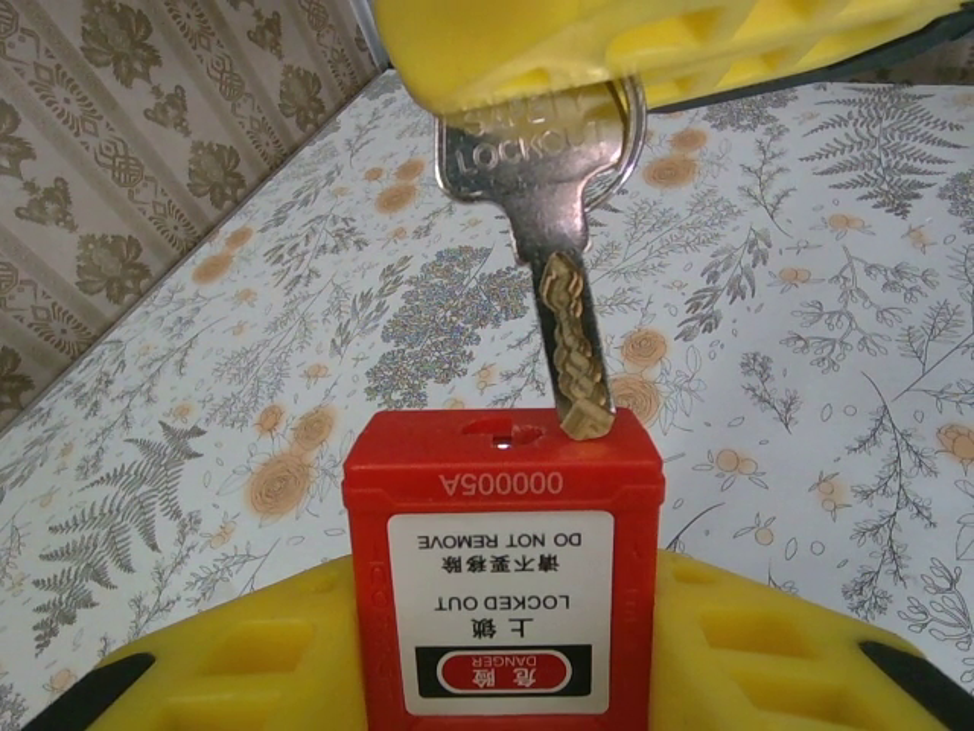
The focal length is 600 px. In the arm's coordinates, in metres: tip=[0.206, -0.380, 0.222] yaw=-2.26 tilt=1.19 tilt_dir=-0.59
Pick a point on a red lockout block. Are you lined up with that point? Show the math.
Red lockout block: at (504, 564)
Where the gripper would land if it went straight down: (503, 583)
Error right in the image ~ 0.004 m
Error up in the image ~ -0.005 m, after correcting for the viewing angle (in raw pixels, the point is above the landing spot)
Image right, in the arm's axes = (cos(yaw), sin(yaw)) = (cos(-2.26), sin(-2.26)) = (-0.636, -0.772)
Image up, in the arm's axes = (-sin(yaw), cos(yaw)) = (0.772, -0.636)
Move = error right * image right + error up * image up = 0.004 * (-0.636, -0.772) + (-0.005) * (0.772, -0.636) = (-0.006, 0.000) m
Goal = tip + move = (0.206, -0.380) + (-0.006, 0.000) = (0.200, -0.380) m
Length of the move = sqrt((-0.006)**2 + 0.000**2) = 0.006 m
Lined up (within 0.02 m)? 0.006 < 0.02, so yes
